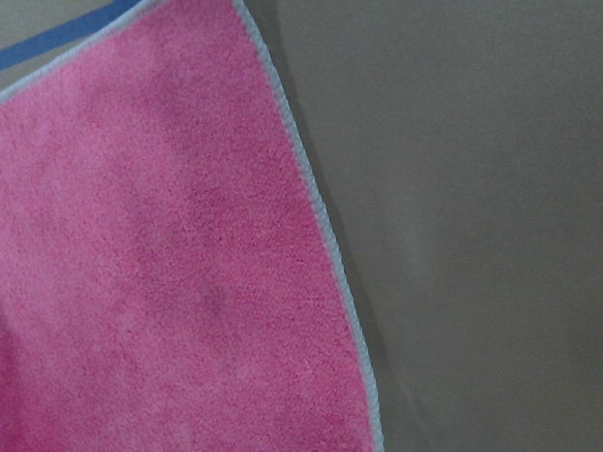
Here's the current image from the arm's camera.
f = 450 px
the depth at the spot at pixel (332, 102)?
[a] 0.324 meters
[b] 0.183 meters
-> b
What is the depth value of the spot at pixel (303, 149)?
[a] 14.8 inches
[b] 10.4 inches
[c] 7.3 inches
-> c
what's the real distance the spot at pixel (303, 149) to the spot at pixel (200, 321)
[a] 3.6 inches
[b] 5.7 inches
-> a
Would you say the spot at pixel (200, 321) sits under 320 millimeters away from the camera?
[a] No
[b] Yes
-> b
